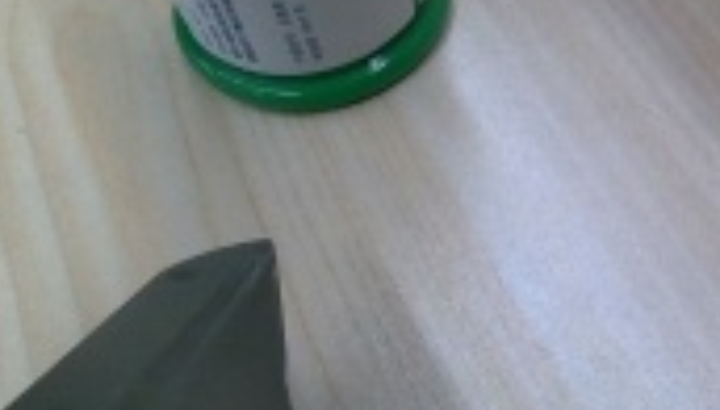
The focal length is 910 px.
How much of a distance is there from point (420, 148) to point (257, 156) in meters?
0.022

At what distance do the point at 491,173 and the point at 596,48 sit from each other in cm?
2.5

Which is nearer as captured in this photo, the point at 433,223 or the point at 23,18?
the point at 433,223

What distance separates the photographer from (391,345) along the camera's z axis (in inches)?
4.25

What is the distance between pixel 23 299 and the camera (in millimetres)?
121

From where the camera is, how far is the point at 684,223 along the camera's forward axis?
10.8 centimetres

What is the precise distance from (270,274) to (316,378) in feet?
0.066

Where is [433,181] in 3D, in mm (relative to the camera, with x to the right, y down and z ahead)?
(10, -3, 118)

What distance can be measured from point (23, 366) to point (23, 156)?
31mm

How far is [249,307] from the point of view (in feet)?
0.285

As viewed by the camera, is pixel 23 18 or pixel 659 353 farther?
pixel 23 18

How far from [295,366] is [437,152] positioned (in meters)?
0.033

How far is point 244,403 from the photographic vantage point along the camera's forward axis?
8.6cm

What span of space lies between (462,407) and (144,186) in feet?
0.172

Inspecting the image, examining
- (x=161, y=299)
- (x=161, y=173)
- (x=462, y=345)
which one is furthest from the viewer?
(x=161, y=173)

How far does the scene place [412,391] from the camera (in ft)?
0.342

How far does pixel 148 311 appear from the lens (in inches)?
3.27

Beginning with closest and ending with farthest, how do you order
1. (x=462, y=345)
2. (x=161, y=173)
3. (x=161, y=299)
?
(x=161, y=299) → (x=462, y=345) → (x=161, y=173)

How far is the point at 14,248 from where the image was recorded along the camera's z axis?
0.411 ft

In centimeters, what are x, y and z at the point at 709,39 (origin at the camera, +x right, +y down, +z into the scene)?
(4.9, -2.4, 12.2)

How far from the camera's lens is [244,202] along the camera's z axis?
0.400ft

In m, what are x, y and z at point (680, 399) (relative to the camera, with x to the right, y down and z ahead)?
(0.036, 0.022, 0.097)

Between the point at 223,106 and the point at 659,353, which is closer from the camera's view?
the point at 659,353
